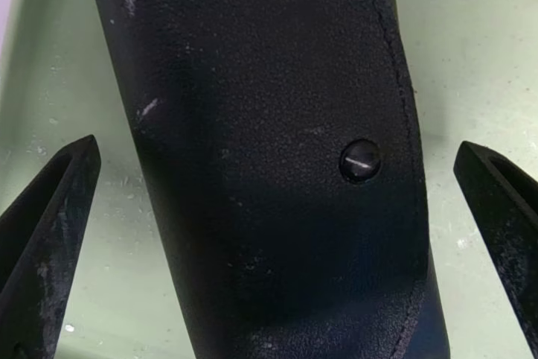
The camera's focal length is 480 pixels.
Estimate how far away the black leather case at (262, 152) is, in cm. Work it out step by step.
Physical size ≈ 6.4 cm
Edge pixels: (143, 171), (418, 128)
Size in the image = √((418 - 143)² + (171 - 128)²) = 278 px
Depth = focal length · physical size / size in the image = 480 · 6.4 / 278 = 11.1 cm
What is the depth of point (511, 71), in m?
0.134
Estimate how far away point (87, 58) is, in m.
0.136
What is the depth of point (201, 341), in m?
0.124
